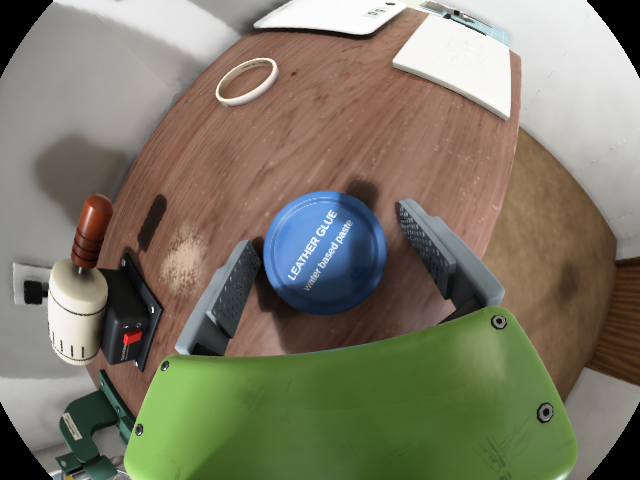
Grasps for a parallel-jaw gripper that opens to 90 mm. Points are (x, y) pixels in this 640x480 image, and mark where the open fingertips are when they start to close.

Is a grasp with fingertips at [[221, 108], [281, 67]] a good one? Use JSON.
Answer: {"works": true}

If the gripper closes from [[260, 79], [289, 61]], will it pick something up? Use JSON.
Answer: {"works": true}

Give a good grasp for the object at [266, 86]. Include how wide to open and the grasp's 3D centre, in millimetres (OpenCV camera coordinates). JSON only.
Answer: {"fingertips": [[217, 102], [279, 65]], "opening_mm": 90, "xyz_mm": [-90, -196, 209]}

